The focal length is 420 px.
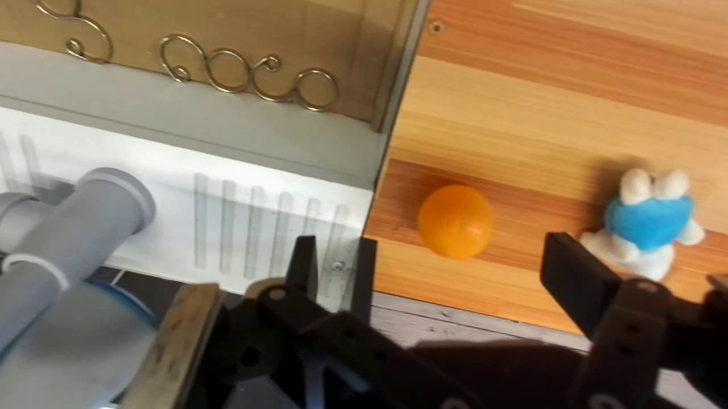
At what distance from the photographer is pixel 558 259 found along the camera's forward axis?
149 mm

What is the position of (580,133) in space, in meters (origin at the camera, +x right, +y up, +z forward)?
(0.100, 0.033, 0.191)

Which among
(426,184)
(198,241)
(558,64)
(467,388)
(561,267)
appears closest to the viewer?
(467,388)

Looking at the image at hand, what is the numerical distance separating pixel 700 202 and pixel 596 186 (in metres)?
0.054

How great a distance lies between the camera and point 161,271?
0.908 feet

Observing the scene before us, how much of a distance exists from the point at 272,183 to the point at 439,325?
13.7 cm

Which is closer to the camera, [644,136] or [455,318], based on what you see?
[644,136]

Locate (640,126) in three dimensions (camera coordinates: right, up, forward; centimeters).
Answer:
(12.4, 3.5, 18.8)

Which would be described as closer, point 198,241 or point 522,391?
point 522,391

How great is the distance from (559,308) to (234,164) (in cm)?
21.2

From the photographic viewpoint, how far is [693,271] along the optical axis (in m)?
0.232

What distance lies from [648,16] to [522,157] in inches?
2.81

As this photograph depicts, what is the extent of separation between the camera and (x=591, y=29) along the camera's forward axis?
0.553 feet

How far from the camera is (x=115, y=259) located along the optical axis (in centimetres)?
27.5

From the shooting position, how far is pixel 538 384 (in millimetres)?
84

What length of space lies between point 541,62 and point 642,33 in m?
0.039

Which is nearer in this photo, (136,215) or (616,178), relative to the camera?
(616,178)

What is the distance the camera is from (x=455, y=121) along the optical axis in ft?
0.629

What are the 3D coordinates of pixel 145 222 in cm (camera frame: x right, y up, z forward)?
(-12.8, -1.0, 24.7)

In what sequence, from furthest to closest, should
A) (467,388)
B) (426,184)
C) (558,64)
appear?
(426,184) → (558,64) → (467,388)

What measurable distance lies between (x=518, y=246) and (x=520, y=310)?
0.188 ft

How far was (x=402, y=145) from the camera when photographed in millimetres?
200

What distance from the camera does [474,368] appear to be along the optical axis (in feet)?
0.289
